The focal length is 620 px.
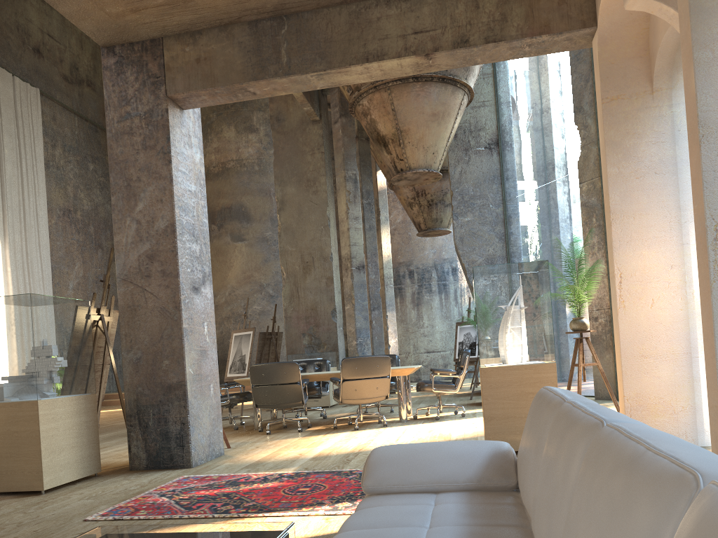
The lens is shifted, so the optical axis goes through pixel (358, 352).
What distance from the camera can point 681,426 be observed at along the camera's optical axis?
478 cm

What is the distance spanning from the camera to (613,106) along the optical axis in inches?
191

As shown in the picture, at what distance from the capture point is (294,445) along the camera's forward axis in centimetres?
649

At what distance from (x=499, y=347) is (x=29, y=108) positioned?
79.4ft

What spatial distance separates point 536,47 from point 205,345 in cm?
390

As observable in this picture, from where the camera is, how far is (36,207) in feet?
53.0

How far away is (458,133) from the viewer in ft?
37.3

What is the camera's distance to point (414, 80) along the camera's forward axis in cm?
896

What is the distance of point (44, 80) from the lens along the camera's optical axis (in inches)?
672

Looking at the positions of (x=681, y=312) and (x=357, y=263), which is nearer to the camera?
(x=681, y=312)

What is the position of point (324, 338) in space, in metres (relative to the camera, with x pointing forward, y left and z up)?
(12.38, 0.68, 0.27)

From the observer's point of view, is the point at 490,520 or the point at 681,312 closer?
the point at 490,520

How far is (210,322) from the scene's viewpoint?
6.05m

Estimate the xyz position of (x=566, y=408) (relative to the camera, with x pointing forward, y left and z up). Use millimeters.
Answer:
(1588, -534, -144)

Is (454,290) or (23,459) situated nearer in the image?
(23,459)

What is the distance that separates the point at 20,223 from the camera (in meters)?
15.5

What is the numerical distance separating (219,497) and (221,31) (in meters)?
3.99

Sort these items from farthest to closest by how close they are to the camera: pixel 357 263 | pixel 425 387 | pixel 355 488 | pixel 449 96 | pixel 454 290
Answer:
pixel 454 290, pixel 357 263, pixel 449 96, pixel 425 387, pixel 355 488

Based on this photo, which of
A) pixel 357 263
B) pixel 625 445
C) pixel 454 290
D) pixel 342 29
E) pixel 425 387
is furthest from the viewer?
pixel 454 290

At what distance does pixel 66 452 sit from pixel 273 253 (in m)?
15.1

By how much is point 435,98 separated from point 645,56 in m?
4.68

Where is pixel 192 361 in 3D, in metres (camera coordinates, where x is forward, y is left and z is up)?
(5.61, 1.52, -0.08)

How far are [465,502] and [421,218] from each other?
499 inches
